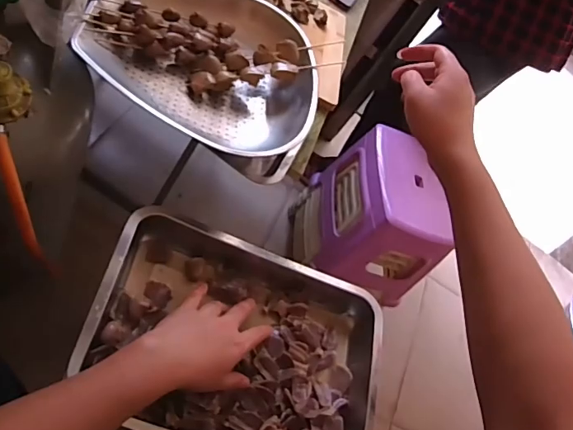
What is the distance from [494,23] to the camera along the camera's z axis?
38.50 inches

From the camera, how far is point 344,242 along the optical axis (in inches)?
45.40

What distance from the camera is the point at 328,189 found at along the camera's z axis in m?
1.226

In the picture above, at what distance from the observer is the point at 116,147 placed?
1307 millimetres

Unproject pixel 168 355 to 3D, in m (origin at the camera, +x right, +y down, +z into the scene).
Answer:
(-0.104, 0.130, 0.443)

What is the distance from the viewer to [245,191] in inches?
52.78

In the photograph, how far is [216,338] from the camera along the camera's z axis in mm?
492

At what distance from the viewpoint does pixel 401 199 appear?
44.19 inches

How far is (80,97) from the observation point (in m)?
0.619

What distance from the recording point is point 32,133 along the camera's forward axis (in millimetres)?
579
